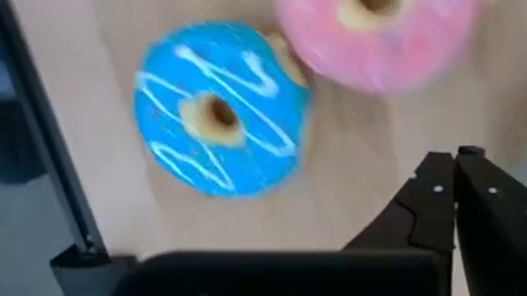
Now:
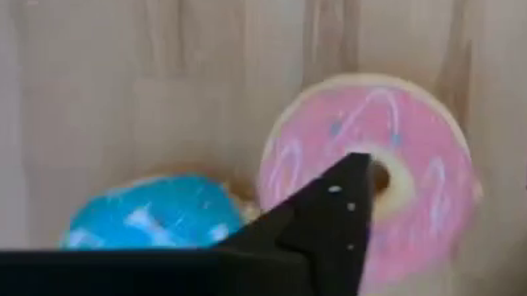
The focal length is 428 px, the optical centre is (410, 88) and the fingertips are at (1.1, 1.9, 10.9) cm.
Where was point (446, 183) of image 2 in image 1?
out of view
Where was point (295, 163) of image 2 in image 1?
out of view
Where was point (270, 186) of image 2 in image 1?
[286, 8]
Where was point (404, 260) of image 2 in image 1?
[422, 59]
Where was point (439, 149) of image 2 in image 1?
out of view
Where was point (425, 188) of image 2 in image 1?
out of view
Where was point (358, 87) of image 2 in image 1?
out of view
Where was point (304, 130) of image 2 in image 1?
out of view
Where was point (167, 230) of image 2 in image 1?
[207, 60]
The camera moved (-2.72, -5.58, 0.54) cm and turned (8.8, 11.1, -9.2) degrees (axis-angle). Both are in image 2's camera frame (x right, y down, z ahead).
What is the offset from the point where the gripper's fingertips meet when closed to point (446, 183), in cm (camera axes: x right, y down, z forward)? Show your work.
In image 1: out of view, so can't triangulate
Depth ≈ 16.6 cm
Right of the camera = (x - centre x) · depth / focal length = (446 - 410) · 16.6 / 428 = 1.4 cm
Down from the camera = (y - centre y) · depth / focal length = (183 - 88) · 16.6 / 428 = 3.7 cm
Offset = (right, down, depth) - fingertips = (1.4, 3.7, 16.6) - (1.1, 1.9, 10.9) = (0.3, 1.8, 5.7) cm
Would closing now pinch that exact spot? no
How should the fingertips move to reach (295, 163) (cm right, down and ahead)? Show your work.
In image 1: out of view, so can't triangulate
Depth ≈ 16.2 cm
Right of the camera = (x - centre x) · depth / focal length = (295 - 410) · 16.2 / 428 = -4.4 cm
Down from the camera = (y - centre y) · depth / focal length = (163 - 88) · 16.2 / 428 = 2.8 cm
Offset = (right, down, depth) - fingertips = (-4.4, 2.8, 16.2) - (1.1, 1.9, 10.9) = (-5.5, 0.9, 5.3) cm
Would closing now pinch that exact spot? no
